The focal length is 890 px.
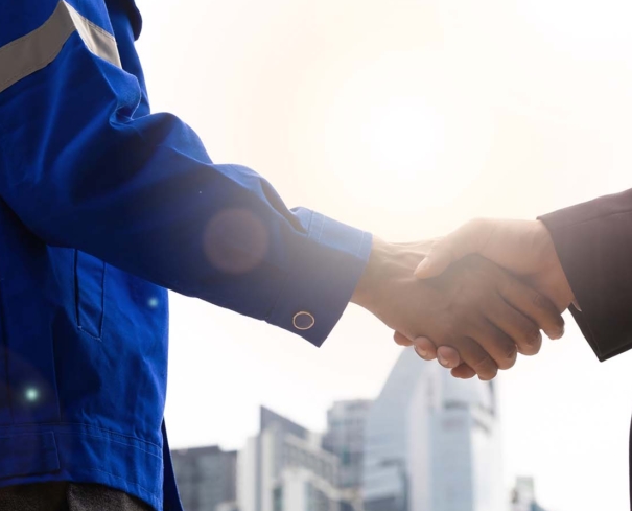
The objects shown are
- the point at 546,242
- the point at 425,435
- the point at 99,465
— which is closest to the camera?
the point at 99,465

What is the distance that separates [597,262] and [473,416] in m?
48.0

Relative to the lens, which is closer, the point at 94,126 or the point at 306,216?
the point at 94,126

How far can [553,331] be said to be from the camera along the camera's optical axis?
176 cm

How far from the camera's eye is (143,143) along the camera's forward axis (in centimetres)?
110

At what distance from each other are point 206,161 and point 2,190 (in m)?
0.26

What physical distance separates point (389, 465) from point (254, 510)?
9.50 metres

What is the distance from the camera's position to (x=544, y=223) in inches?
58.0

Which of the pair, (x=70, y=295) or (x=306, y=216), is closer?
(x=70, y=295)

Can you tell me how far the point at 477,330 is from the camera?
176 centimetres

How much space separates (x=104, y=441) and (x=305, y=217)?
43 centimetres

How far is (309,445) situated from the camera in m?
53.4

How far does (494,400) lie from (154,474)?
52342mm

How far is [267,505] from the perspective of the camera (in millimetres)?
45675

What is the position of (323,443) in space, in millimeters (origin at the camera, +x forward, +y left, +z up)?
(56253, -468, -11909)

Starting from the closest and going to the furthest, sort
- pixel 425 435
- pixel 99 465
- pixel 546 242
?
pixel 99 465 < pixel 546 242 < pixel 425 435

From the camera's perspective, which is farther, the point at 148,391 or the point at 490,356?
the point at 490,356

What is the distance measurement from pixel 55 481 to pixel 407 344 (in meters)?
0.97

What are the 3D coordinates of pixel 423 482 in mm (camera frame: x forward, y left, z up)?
(47921, -5818, -12250)

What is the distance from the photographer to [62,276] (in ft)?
3.43

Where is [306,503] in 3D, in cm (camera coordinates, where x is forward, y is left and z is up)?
(4883, 51, -1361)

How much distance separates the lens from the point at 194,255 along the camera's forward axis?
3.64 ft

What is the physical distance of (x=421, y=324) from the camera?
1652 mm
